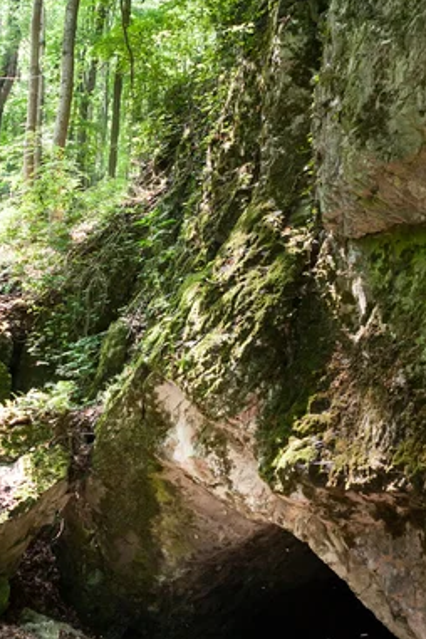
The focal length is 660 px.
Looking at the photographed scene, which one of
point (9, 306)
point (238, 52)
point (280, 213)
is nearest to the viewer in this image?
point (280, 213)

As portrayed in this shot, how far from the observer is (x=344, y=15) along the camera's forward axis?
4.81 meters

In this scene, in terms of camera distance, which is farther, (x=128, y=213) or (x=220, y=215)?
(x=128, y=213)

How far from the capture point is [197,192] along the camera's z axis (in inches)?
279

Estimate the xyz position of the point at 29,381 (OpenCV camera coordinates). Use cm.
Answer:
(-215, 73, 758)

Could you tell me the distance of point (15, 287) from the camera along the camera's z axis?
846cm

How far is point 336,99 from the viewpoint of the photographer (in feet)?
15.8

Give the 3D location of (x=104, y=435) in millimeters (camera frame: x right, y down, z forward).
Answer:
(-1053, 1126, 6314)

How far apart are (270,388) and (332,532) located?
1.14m

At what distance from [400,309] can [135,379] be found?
2.58 m

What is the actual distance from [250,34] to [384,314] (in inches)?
135

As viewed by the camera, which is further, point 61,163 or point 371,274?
point 61,163

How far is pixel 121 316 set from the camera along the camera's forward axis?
7367 millimetres

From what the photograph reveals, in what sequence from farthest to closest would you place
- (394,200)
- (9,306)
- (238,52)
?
(9,306) > (238,52) > (394,200)

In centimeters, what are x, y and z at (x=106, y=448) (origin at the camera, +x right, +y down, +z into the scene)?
(-103, 125, 630)

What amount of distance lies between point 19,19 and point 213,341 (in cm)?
1555

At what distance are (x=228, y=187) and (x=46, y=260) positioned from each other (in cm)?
332

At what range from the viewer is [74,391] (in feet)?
22.8

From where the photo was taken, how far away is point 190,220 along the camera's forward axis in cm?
691

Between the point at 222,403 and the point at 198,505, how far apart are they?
152 cm

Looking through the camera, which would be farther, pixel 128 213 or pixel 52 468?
pixel 128 213

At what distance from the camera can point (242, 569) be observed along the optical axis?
7.17m

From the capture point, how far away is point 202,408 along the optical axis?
17.3ft
